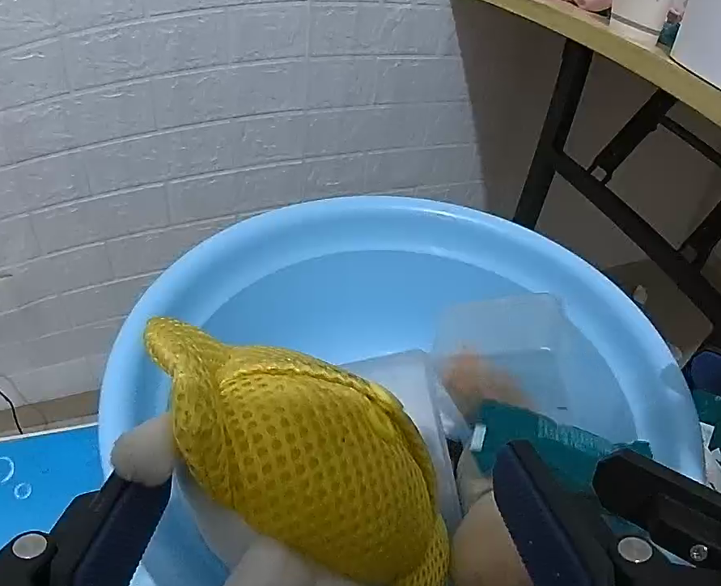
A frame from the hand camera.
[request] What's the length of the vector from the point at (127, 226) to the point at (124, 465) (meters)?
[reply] 0.629 m
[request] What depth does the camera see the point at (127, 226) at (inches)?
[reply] 25.2 in
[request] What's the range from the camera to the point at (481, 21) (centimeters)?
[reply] 63.5 cm
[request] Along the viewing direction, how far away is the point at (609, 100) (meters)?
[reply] 0.625 m
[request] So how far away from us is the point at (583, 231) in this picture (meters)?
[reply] 1.072 m
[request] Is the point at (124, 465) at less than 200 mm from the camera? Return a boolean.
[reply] True
